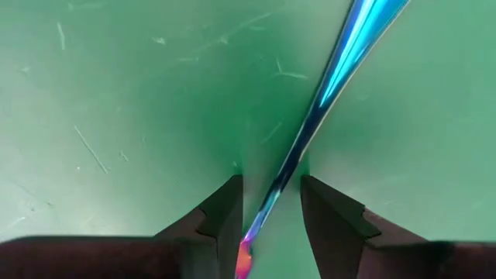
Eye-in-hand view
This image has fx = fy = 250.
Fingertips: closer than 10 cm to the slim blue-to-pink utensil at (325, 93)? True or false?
True.
